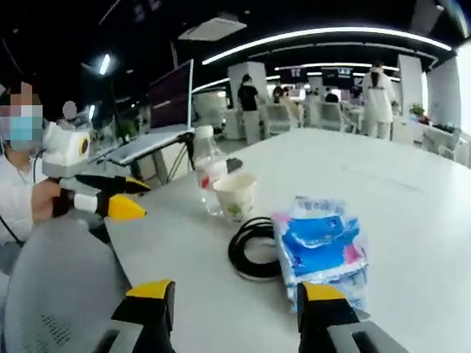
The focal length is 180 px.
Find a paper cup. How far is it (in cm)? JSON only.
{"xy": [234, 203], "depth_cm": 30.2}
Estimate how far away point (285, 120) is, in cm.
256.9
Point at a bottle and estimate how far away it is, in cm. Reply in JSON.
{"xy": [210, 163], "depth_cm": 32.2}
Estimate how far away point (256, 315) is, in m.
0.181
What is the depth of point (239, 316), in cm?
18.3
